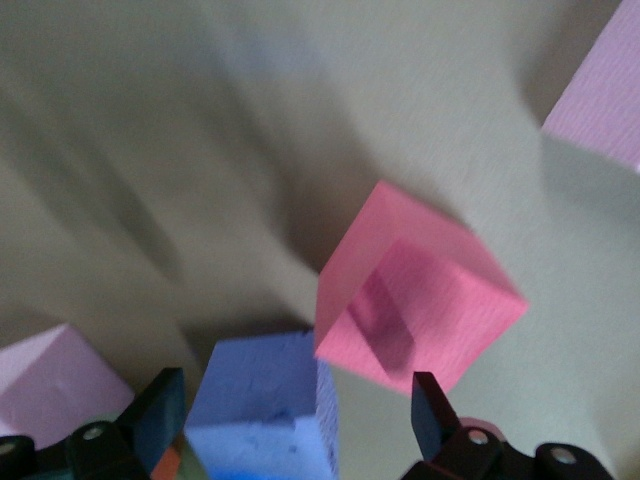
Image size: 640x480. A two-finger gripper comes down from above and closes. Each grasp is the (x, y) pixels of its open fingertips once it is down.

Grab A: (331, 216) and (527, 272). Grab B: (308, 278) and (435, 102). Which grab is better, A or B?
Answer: A

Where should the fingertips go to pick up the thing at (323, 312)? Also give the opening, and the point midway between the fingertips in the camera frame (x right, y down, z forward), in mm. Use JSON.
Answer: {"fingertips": [[326, 231], [515, 281]], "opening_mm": 86, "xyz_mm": [43, 6, 164]}

